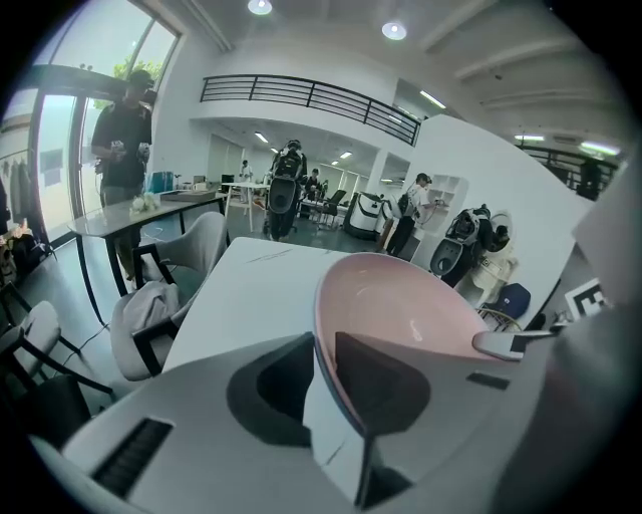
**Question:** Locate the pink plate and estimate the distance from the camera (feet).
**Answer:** (401, 302), 0.5 feet

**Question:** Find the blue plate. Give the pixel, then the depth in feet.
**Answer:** I can't find the blue plate in this picture.

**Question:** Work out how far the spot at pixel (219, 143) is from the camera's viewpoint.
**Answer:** 13.1 feet

